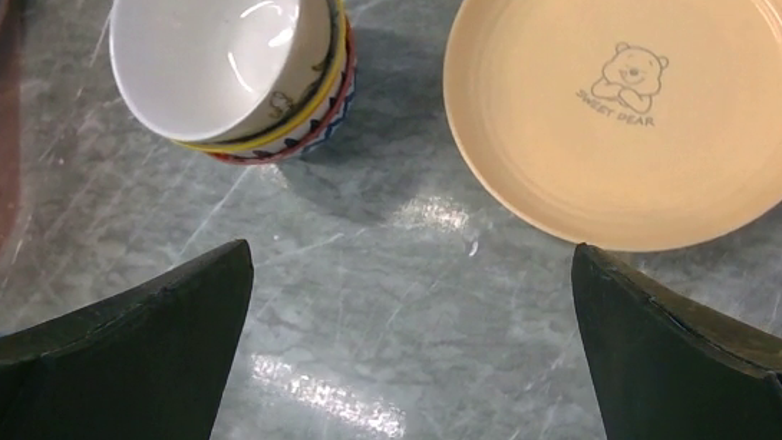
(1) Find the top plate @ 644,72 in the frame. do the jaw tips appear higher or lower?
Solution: The jaw tips are lower in the frame.
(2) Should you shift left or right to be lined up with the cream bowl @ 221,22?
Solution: Hmm, left.
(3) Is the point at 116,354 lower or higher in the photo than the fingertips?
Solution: The point at 116,354 is lower in the photo.
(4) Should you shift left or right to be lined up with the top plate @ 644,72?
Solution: Hmm, right.
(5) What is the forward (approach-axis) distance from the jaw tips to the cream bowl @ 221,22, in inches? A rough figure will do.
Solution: 7 inches more.
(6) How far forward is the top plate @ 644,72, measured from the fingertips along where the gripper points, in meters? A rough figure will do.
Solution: Approx. 0.17 meters.
